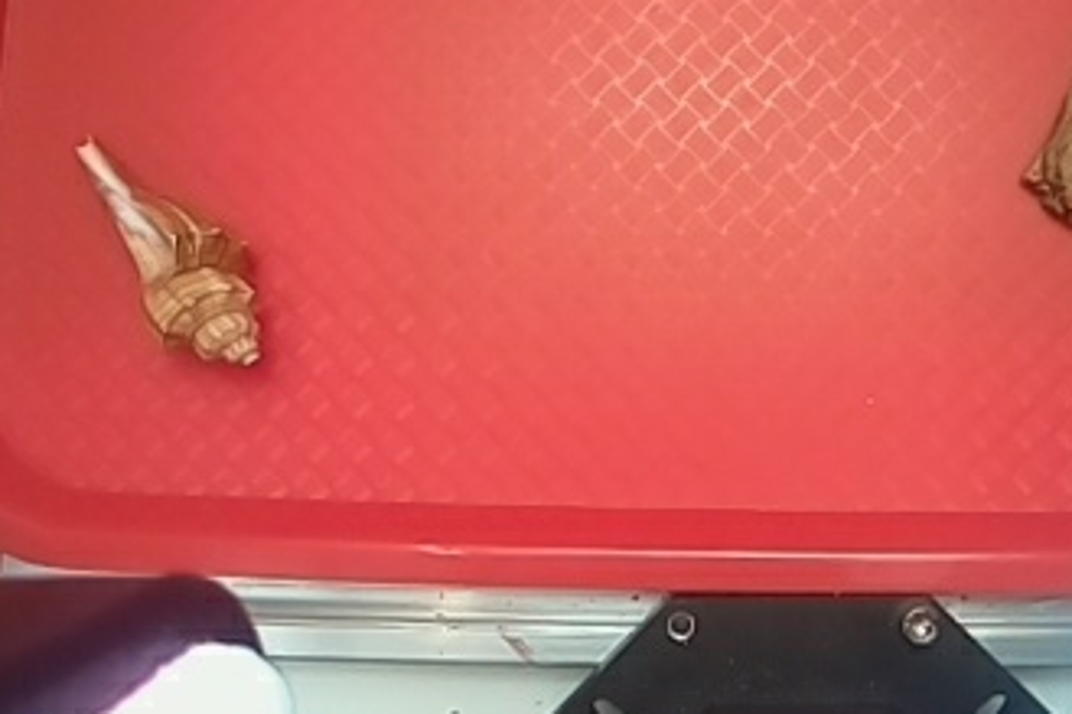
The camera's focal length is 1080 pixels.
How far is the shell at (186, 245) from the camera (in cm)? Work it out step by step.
Physical size ≈ 2.5 cm
Edge pixels: (135, 267), (222, 230)
Apparent size = √((222 − 135)² + (267 − 230)²) = 95 px
Distance from the camera = focal length × physical size / apparent size = 1080 × 2.5 / 95 = 28.4 cm
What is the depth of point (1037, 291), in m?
0.287
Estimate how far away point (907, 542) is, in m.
0.271
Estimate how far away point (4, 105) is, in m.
0.301
